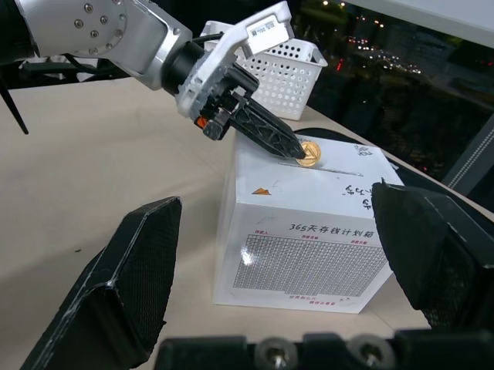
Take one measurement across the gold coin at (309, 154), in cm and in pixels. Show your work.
Physical size ≈ 2.4 cm
Opposite edges: (307, 166), (313, 141)
Size in pixels = sqrt((313 - 307)^2 + (166 - 141)^2) = 26 px
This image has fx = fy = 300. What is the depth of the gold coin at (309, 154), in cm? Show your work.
Depth = focal length * physical size / size in pixels = 300 * 2.4 / 26 = 27.7 cm
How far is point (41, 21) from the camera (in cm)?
18.7
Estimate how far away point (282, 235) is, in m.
0.255
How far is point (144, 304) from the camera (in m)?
0.071
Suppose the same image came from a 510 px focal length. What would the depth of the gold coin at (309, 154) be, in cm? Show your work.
Depth = focal length * physical size / size in pixels = 510 * 2.4 / 26 = 47.1 cm
